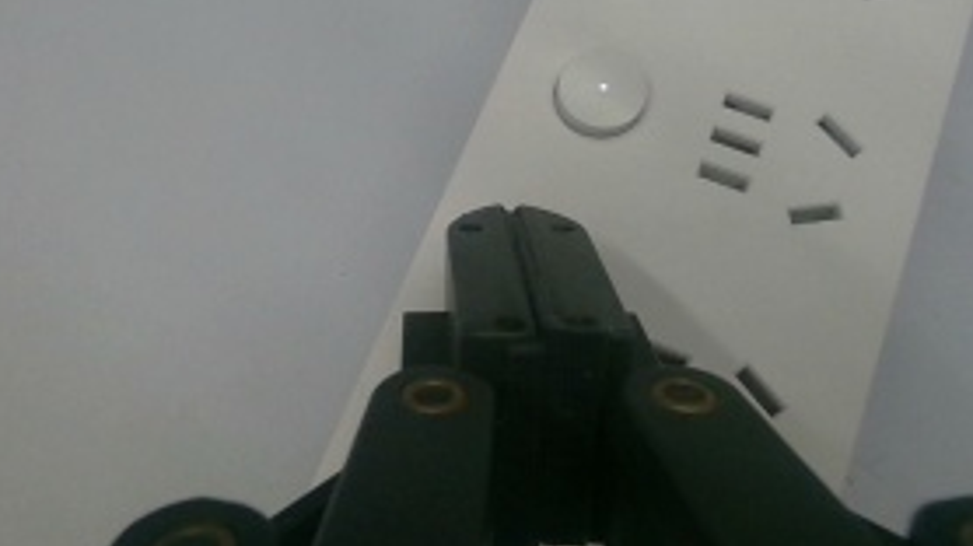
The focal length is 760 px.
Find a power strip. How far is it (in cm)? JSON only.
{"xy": [719, 103], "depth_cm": 12.0}
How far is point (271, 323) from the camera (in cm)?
14.6
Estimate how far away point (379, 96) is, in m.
0.159
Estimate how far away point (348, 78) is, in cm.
16.1
